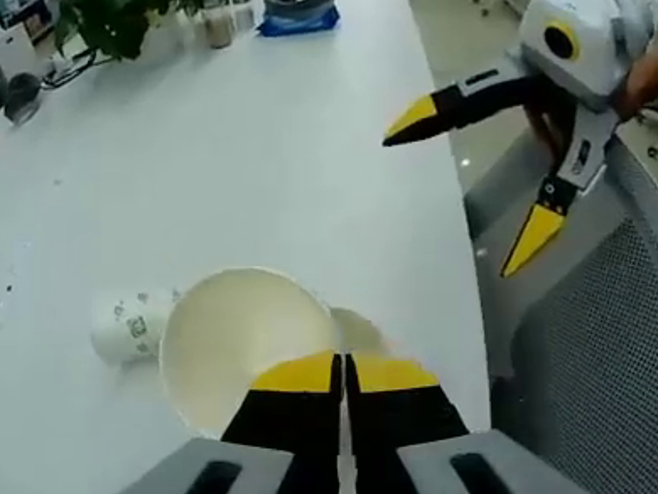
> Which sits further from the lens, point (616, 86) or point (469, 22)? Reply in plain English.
Farther: point (469, 22)
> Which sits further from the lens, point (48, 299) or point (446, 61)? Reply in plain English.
Farther: point (446, 61)
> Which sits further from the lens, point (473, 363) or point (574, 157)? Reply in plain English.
Farther: point (473, 363)
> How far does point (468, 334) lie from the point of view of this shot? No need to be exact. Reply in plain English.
Its depth is about 31 centimetres.
